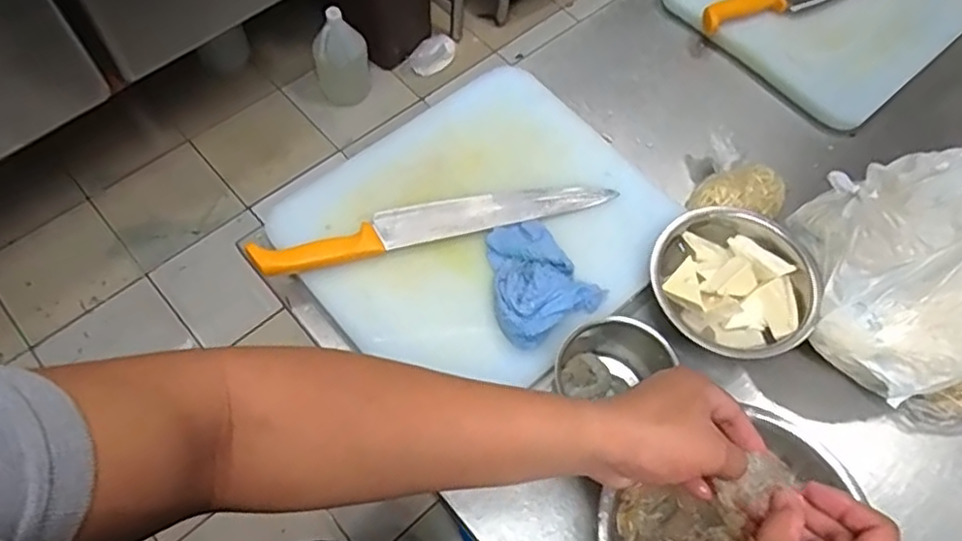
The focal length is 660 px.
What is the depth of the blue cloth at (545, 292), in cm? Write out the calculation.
Endpoints: (490, 230), (551, 331)
Physical span ≈ 12.7 cm
Span in pixels = √((551 - 490)² + (331 - 230)²) = 118 px
Depth = focal length · physical span / span in pixels = 660 · 12.7 / 118 = 71.0 cm
